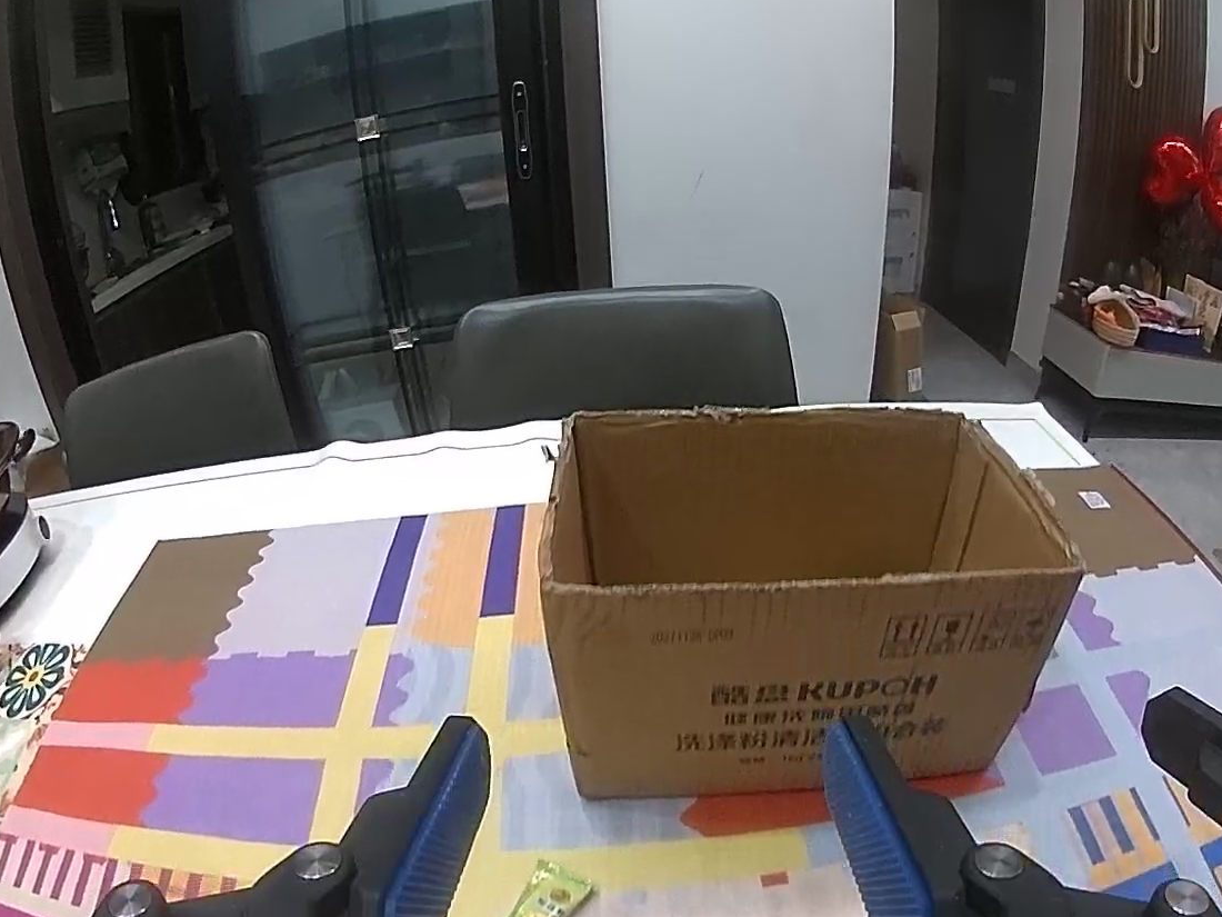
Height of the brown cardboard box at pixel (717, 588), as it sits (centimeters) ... 15.4
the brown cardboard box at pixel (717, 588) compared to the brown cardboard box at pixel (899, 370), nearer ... brown cardboard box at pixel (717, 588)
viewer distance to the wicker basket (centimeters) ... 186.3
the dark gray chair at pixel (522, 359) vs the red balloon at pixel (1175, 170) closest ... dark gray chair
